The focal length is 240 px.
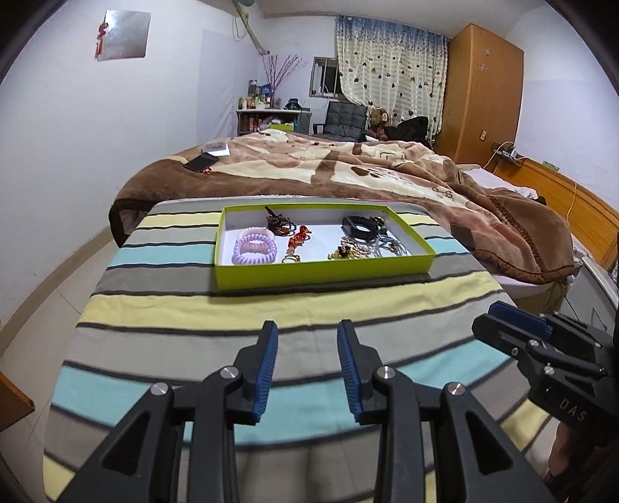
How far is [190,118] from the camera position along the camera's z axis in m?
1.528

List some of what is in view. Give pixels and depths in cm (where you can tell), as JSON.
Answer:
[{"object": "gold ring", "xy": [291, 258]}, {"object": "purple coil band", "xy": [255, 249]}, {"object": "red charm", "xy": [298, 236], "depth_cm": 32.7}, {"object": "black wristband", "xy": [358, 226], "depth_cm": 37.5}]

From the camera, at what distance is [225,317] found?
21.3 cm

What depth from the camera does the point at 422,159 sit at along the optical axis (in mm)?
1157

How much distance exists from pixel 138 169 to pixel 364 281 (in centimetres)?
167.3

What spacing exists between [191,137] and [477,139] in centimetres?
241.3

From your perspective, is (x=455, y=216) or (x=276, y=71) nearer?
(x=455, y=216)

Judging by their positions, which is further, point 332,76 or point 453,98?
point 332,76

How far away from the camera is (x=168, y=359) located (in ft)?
0.547

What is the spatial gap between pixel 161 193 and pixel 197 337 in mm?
630

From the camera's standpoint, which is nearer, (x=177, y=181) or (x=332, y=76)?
(x=177, y=181)

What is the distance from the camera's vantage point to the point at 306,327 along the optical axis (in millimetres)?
214

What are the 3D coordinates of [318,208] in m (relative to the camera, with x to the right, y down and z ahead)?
(0.020, -0.092, 0.374)

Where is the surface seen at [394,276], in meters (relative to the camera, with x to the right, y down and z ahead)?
(0.112, 0.014, 0.290)

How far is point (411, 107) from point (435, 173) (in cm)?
161.6

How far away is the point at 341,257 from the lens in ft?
1.000

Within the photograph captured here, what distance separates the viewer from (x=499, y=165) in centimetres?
138.0

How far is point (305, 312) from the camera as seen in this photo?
229 millimetres
